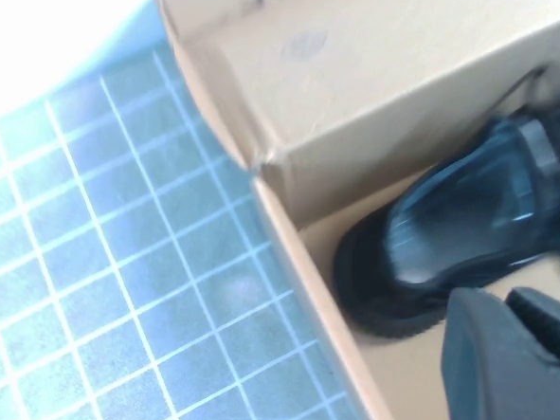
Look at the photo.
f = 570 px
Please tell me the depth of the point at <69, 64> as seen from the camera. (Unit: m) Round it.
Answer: 0.48 metres
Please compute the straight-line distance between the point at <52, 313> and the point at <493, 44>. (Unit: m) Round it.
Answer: 0.36 metres
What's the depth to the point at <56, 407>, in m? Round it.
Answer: 0.42 metres
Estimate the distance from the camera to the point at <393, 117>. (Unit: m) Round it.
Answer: 0.34 metres
